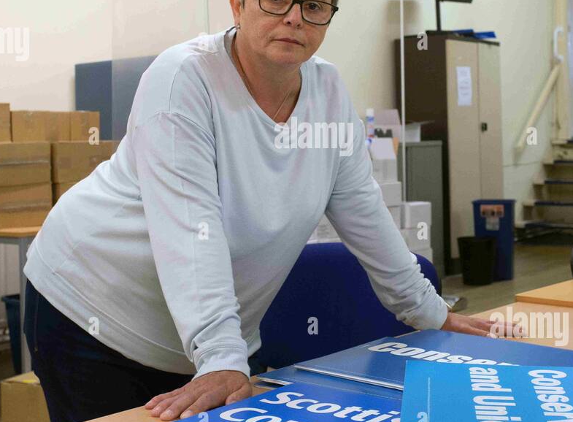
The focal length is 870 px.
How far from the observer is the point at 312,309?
1.83 meters

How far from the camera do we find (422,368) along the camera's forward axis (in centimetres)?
119

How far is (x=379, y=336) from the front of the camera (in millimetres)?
1852

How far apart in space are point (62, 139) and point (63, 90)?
95cm

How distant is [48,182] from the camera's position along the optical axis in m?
3.92

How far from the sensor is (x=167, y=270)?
126cm

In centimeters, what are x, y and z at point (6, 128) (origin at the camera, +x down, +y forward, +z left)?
(-37, 388, 123)

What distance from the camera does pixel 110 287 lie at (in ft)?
4.82

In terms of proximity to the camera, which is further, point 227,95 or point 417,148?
point 417,148

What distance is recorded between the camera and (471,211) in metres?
7.40

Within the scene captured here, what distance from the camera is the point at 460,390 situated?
1.08 m

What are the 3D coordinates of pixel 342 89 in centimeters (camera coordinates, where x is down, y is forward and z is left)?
(-23, 164, -11)

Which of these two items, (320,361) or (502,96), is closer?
(320,361)

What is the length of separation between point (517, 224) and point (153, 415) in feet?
26.8

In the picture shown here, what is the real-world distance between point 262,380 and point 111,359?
1.23ft

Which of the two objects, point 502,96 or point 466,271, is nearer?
point 466,271

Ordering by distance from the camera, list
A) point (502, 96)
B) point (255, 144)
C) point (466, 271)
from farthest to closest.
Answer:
point (502, 96) > point (466, 271) > point (255, 144)

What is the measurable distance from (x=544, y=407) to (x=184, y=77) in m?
0.71

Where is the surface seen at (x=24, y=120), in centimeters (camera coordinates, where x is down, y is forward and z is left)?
(-40, 393, 117)

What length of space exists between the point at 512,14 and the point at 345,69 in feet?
9.16

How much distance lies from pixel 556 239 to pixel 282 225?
25.8 feet

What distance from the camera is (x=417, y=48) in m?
7.10

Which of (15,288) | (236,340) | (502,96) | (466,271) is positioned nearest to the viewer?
(236,340)
